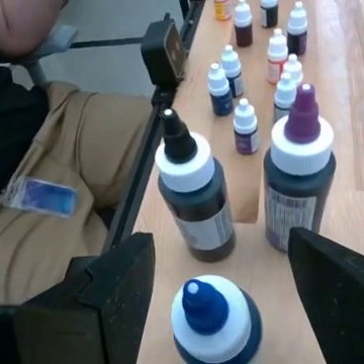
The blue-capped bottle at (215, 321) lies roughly 2.6 cm from the fingertips.
